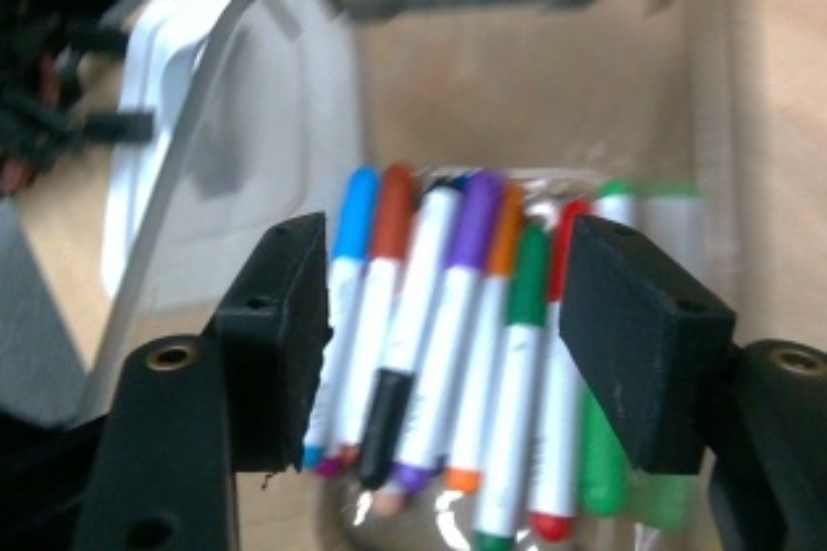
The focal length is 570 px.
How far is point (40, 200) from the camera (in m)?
0.392
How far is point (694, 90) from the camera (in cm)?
14.1
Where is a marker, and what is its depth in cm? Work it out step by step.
Pixel: (424, 439)
Endpoints: (410, 492), (490, 174)
Size in the image = sqrt((490 - 410)^2 + (492 - 174)^2) = 328 px
True size ≈ 13.8 cm
Depth = focal length * true size / size in the image = 570 * 13.8 / 328 = 24.0 cm
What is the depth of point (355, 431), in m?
0.241
